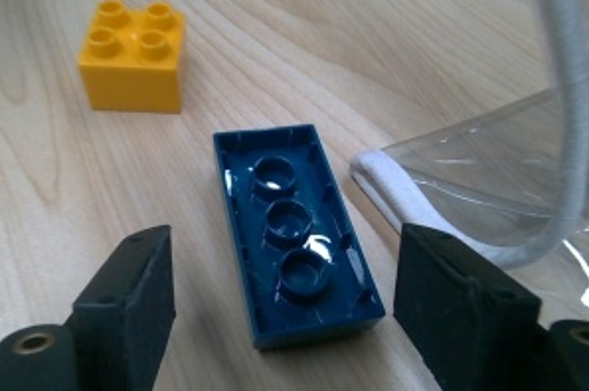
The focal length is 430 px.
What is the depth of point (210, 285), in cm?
11.7
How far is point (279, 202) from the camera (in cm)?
11.6
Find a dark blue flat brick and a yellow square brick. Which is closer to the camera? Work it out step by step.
Dark blue flat brick: pixel (297, 235), depth: about 11.2 cm
Yellow square brick: pixel (131, 56), depth: about 13.8 cm
Comparison: 11.2 < 13.8
Closer to the camera: dark blue flat brick
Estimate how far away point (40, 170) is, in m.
0.134
